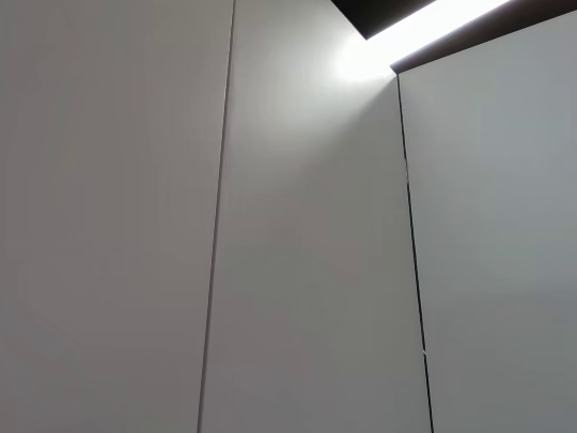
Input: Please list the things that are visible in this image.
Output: Pale panels, dark seams, a bright light strip and a dark area overhead.
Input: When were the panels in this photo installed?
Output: The photo does not show when the panels were installed, so I cannot tell.
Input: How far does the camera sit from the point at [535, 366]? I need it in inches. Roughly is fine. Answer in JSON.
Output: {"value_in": 33}
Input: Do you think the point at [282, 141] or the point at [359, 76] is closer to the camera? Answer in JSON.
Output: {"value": "point at [282, 141]"}
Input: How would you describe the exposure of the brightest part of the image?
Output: The brightest part, near the top, is overexposed and appears as solid white.
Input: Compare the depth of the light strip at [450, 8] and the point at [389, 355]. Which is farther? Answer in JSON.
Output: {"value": "light strip at [450, 8]"}
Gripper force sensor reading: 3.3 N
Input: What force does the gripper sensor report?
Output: The gripper force sensor reports 3.3 N.
